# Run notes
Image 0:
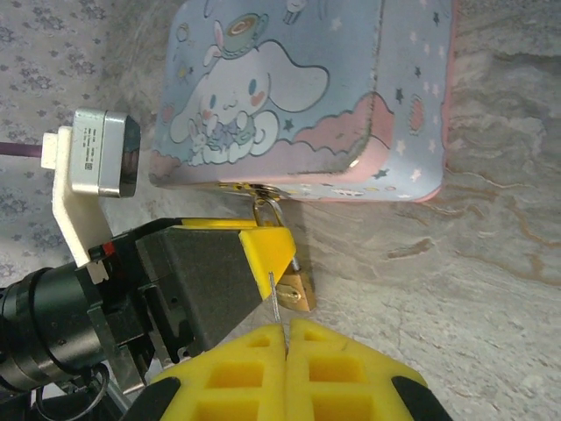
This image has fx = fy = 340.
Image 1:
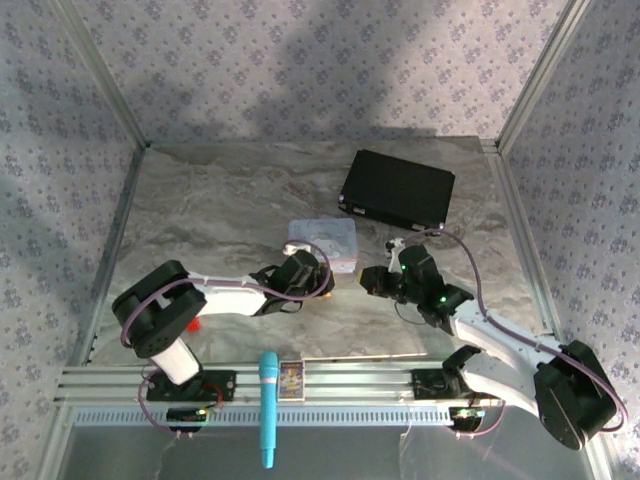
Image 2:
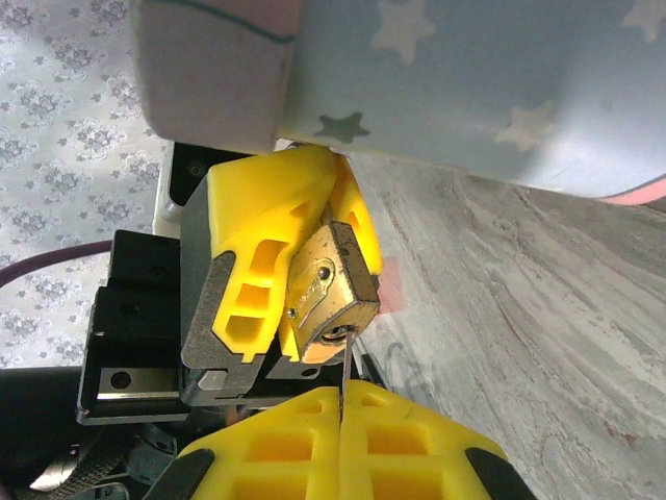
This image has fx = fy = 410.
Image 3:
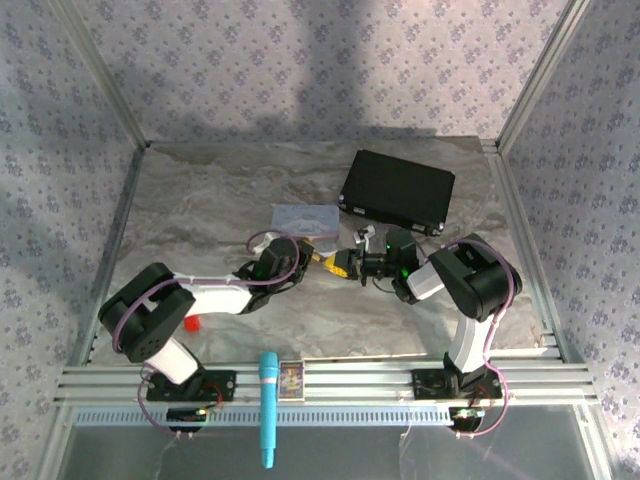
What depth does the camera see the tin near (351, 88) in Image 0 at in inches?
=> about 4.7in
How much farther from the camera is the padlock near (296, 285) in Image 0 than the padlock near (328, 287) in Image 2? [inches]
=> 4.0in
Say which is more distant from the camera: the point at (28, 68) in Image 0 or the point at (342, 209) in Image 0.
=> the point at (28, 68) in Image 0
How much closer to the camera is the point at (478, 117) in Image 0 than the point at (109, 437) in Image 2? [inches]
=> 1.0in
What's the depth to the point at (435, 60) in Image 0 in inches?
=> about 6.0in
